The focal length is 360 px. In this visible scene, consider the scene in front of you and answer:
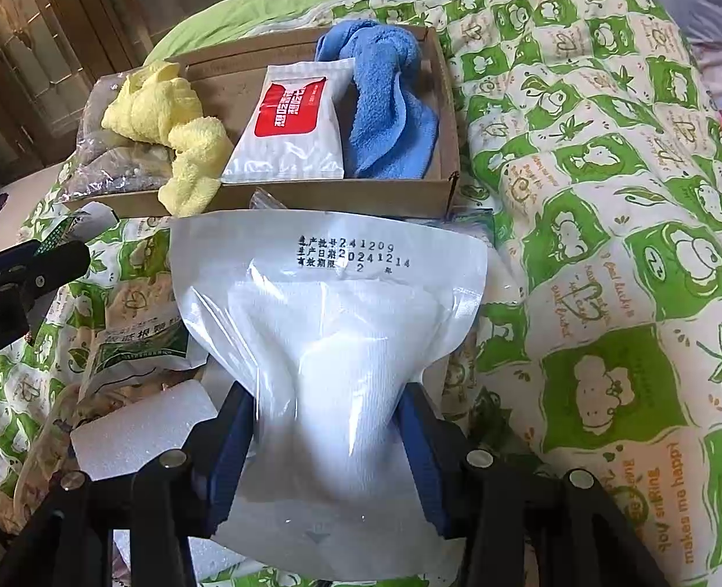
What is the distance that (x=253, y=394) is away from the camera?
10.5 centimetres

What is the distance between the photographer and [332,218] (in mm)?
117

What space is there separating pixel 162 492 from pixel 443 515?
0.190 feet

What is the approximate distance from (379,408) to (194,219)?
0.084 metres

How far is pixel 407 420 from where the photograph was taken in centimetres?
9.9

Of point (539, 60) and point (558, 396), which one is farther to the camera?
point (539, 60)

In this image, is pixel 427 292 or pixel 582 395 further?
pixel 427 292

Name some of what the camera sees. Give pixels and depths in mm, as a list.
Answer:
- green-patterned quilt (620,194): 115 mm
- white pouch (330,323): 111 mm

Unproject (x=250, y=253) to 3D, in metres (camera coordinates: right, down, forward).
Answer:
(-0.036, -0.013, 0.111)

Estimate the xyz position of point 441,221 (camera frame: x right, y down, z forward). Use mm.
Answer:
(47, -41, 201)

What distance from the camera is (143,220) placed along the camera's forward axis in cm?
22.6

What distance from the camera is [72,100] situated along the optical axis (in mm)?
986

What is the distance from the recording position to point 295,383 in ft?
0.355

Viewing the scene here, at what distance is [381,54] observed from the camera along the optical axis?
0.688 ft

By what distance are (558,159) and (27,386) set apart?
34.7 cm

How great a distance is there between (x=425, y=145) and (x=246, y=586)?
0.271 m

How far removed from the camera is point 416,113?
22.5 centimetres

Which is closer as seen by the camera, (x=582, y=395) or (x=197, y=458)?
(x=197, y=458)
